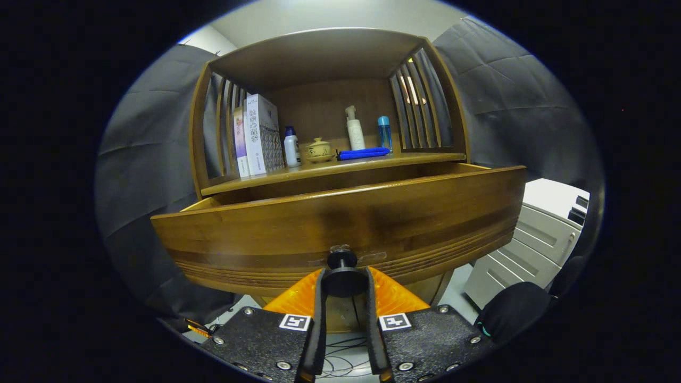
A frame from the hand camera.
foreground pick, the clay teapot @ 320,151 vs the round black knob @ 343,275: The round black knob
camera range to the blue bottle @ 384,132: 487 millimeters
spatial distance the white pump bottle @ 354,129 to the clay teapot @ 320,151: 134 millimeters
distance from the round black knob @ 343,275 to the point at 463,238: 139 millimeters
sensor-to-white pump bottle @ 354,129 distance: 490 millimeters
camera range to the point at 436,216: 145 millimeters
